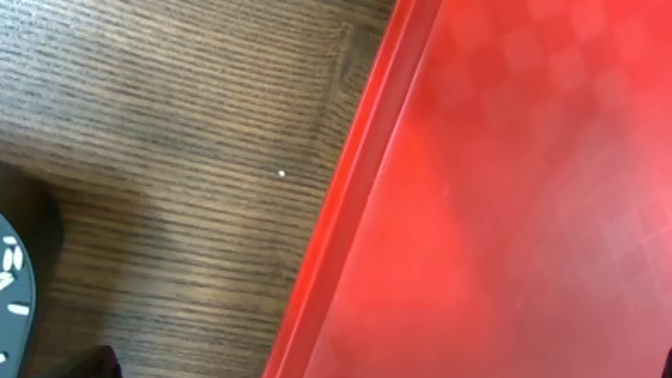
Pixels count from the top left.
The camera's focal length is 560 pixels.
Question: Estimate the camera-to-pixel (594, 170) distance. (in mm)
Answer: Roughly 180 millimeters

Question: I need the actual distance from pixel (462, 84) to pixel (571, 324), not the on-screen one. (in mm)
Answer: Roughly 96 millimeters

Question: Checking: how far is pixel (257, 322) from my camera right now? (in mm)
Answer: Roughly 178 millimeters

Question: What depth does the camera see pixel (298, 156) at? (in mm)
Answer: Roughly 169 millimeters

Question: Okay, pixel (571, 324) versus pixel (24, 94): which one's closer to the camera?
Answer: Pixel (24, 94)

